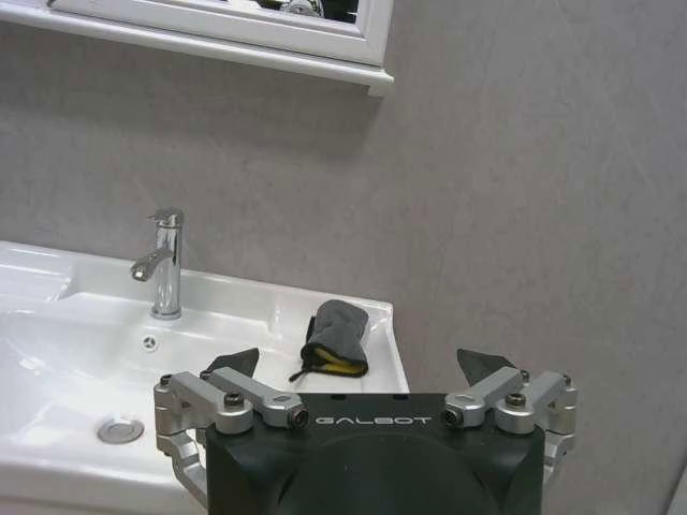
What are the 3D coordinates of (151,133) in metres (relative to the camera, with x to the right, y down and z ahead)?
(-0.327, -0.222, 0.734)

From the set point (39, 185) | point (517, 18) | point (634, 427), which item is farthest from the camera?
point (634, 427)

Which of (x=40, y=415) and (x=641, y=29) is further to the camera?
(x=641, y=29)

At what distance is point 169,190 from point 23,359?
1.163 feet

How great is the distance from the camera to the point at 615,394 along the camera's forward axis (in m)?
0.839

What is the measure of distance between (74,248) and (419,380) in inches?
27.99

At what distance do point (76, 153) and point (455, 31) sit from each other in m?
0.691

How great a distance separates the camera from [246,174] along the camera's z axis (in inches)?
29.47

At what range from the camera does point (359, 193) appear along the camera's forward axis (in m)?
0.755

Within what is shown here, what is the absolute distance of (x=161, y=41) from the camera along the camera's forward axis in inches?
23.45

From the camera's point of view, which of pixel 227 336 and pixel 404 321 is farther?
pixel 404 321

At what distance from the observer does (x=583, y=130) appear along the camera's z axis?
0.724 metres

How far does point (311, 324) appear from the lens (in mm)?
745

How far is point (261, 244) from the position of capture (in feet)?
2.553

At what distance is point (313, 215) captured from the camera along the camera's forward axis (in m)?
0.765

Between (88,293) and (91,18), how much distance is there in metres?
0.453

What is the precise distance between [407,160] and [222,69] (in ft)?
1.156

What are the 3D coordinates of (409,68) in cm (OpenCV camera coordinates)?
(12.1, -32.4, 70.6)

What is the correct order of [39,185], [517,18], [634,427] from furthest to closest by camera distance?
[634,427]
[39,185]
[517,18]

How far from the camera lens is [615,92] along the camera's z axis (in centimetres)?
71.0

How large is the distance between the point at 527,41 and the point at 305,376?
65.5 centimetres

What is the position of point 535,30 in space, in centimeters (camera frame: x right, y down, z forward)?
(32.8, -38.1, 69.0)

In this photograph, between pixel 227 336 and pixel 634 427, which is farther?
pixel 634 427
